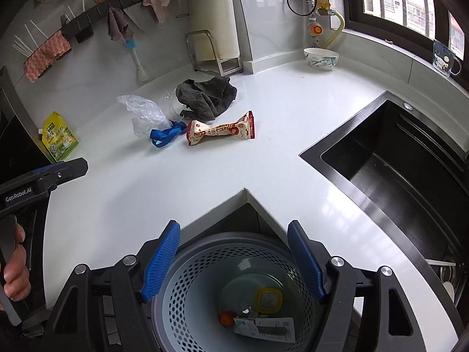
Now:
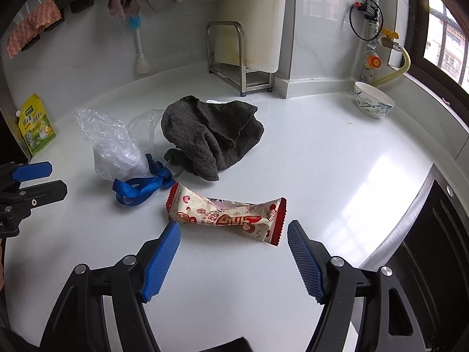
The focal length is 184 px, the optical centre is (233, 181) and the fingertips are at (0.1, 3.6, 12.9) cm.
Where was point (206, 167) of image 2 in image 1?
[206, 111]
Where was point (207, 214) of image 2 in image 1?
[211, 129]
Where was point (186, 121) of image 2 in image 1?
[190, 90]
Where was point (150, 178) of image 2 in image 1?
[172, 127]
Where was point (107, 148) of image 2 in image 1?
[145, 112]
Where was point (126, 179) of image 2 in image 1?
[158, 129]
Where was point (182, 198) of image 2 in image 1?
[195, 125]
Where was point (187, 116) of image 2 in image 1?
[189, 89]
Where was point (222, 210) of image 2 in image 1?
[219, 125]
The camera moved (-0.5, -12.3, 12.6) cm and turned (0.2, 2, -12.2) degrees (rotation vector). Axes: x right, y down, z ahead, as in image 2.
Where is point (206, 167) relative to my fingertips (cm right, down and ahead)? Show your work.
Match in image 1: (206, 111)
Lens distortion: too large to triangulate
Estimated depth ≈ 20.1 cm
Right of the camera = (x - centre x) × depth / focal length = (206 - 233) × 20.1 / 184 = -2.9 cm
Down from the camera = (y - centre y) × depth / focal length = (167 - 181) × 20.1 / 184 = -1.5 cm
From the fingertips = (right, down, depth) - fingertips = (-2.9, -1.5, 20.1) - (0.1, 3.6, 12.9) = (-3.0, -5.1, 7.2) cm
Would closing now pinch that exact spot? no
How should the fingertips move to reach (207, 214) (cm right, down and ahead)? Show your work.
Match in image 1: (211, 129)
Lens distortion: small
Corrected for the turn = (211, 129) rotated by (-0.2, -2, 12.2) degrees = (216, 125)
Shift in y = 125 - 214 = -89 px
Pixels from centre = 125 - 181 = -56 px
Depth = (focal length × move down - pixels from centre × move ahead) / shift = (184 × (-12.3) - (-56) × 12.6) / (-89) = (-2263.2 - (-705.6)) / (-89) = -1557.6 / (-89) = 17.5 cm
Right of the camera ≈ -2.5 cm
Down from the camera ≈ 3.3 cm
From the fingertips = (right, down, depth) - fingertips = (-2.5, 3.3, 17.5) - (0.1, 3.6, 12.9) = (-2.6, -0.3, 4.6) cm
Would closing now pinch that exact spot? no
